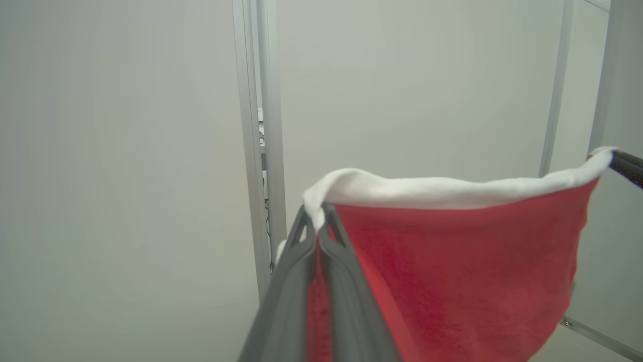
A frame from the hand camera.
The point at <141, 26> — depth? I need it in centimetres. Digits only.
38.0
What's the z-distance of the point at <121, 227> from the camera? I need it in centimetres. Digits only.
42.0
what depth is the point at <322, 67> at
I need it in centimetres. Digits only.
45.7
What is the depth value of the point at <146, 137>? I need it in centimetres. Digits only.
41.1
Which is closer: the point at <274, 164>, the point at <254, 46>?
point at <254, 46>
